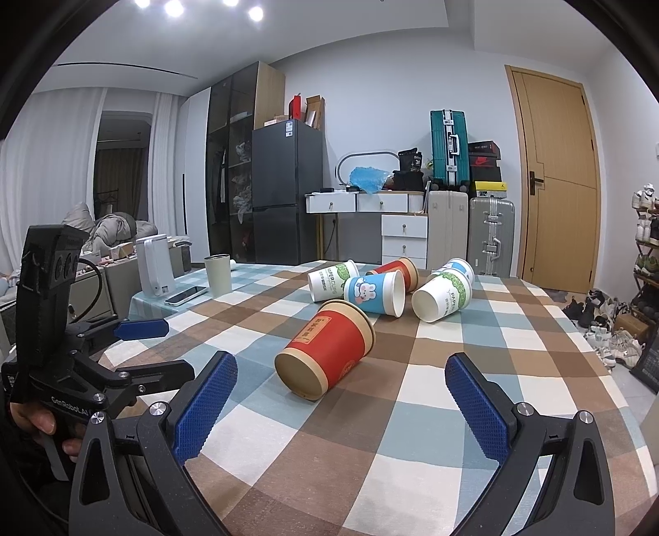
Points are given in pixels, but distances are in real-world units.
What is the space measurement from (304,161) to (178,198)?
6.000 feet

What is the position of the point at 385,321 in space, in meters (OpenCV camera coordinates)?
(0.068, 0.055, 0.376)

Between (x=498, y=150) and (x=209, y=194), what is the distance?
2.883 meters

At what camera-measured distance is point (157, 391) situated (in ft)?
0.363

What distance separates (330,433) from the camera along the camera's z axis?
0.176m

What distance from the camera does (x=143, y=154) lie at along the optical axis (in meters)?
2.804

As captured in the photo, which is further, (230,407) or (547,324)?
(547,324)

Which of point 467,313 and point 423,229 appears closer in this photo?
point 467,313

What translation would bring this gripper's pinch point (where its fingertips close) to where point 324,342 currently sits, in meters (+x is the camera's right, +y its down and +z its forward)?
(-0.015, 0.013, 0.085)

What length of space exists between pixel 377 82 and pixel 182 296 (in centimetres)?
249.6

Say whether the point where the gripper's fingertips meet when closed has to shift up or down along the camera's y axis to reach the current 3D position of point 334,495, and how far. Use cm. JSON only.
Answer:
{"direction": "down", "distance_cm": 9.8}

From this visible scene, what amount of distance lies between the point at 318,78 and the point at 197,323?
9.374ft

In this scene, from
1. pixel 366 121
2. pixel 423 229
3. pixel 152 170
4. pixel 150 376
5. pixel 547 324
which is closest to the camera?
pixel 150 376

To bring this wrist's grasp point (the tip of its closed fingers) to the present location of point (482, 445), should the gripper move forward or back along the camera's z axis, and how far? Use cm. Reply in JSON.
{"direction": "back", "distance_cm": 6.4}

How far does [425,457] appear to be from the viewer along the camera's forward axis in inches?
5.71

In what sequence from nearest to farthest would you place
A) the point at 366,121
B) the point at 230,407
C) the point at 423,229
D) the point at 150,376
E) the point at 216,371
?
the point at 216,371
the point at 150,376
the point at 230,407
the point at 423,229
the point at 366,121

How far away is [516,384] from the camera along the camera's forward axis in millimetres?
206

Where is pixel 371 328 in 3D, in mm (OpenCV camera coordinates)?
(31, 44, 252)

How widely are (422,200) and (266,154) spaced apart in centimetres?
141.6

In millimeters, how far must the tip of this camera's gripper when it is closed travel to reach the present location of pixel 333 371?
87

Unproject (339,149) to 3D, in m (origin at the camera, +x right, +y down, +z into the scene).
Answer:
(-0.015, -1.339, 2.240)

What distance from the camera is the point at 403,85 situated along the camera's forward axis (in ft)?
5.926

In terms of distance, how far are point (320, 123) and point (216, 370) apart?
269.2 centimetres

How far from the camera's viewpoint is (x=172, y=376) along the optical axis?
12.5cm

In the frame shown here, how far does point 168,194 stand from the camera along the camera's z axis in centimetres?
254.5

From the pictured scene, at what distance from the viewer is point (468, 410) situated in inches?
3.18

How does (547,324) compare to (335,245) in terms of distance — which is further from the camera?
(335,245)
